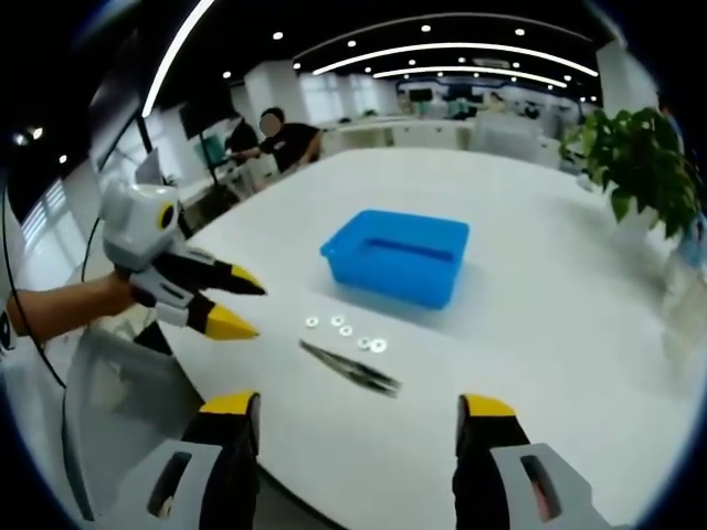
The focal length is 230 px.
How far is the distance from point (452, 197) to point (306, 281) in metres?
0.38

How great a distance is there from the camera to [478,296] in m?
0.26

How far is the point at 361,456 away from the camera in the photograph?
0.510ft

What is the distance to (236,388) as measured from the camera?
0.22 metres

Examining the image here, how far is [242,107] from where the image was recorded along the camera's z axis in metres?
3.09

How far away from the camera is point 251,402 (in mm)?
124

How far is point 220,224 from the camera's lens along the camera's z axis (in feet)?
2.14

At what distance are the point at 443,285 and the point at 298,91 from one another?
419.2 cm

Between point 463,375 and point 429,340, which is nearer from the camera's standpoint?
point 463,375

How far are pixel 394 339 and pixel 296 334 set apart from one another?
0.381 feet

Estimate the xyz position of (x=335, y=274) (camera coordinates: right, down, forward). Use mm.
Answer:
(-29, -8, 317)

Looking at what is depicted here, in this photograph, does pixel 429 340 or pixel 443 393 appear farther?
pixel 429 340

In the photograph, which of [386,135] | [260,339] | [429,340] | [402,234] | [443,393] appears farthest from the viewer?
[386,135]

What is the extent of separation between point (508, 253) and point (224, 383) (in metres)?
0.43

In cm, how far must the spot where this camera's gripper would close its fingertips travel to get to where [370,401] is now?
8.5

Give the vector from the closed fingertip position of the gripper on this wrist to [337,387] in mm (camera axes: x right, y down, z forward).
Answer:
(-23, 42, 86)

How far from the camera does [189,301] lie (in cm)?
15.7

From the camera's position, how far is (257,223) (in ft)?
1.85

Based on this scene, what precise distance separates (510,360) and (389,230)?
0.827 ft

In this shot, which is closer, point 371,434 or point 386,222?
point 371,434

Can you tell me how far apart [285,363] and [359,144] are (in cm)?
365.2

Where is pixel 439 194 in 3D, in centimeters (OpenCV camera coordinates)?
(19.4, -20.1, 50.3)

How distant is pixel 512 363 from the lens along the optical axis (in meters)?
0.19

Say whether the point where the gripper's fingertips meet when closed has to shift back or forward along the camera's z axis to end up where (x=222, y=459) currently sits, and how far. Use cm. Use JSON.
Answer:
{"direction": "back", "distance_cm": 5.8}

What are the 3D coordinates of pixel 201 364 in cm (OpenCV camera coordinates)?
(-20.9, 11.4, 25.0)

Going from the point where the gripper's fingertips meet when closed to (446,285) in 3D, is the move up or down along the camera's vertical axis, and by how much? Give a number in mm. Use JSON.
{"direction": "up", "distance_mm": 56}

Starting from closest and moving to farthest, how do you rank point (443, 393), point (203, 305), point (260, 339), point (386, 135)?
point (203, 305)
point (443, 393)
point (260, 339)
point (386, 135)
